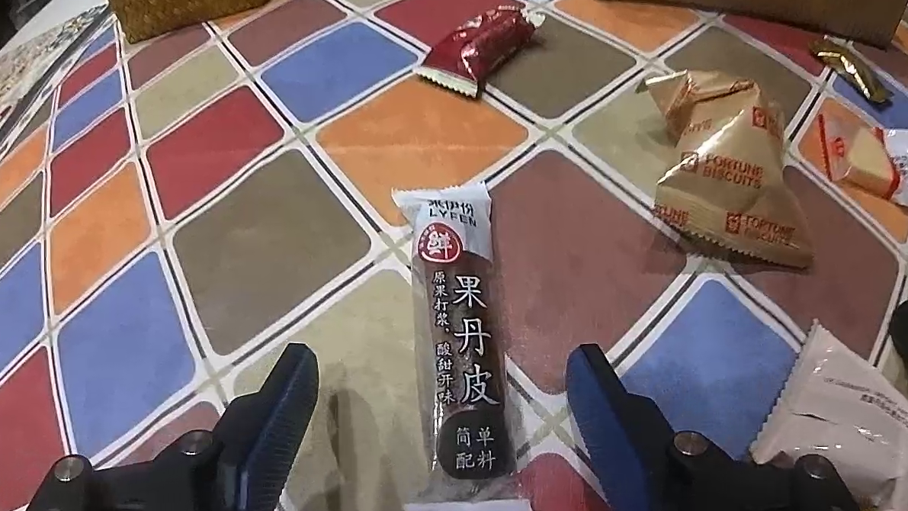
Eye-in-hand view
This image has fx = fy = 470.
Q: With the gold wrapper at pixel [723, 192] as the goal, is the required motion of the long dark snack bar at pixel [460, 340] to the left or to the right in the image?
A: right
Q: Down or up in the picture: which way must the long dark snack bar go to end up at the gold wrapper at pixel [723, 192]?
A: up
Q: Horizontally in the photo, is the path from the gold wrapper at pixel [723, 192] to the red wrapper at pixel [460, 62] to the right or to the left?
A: left
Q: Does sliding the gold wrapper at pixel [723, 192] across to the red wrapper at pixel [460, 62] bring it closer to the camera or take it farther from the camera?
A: farther
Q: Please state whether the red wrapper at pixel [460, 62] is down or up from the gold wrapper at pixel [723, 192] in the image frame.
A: up
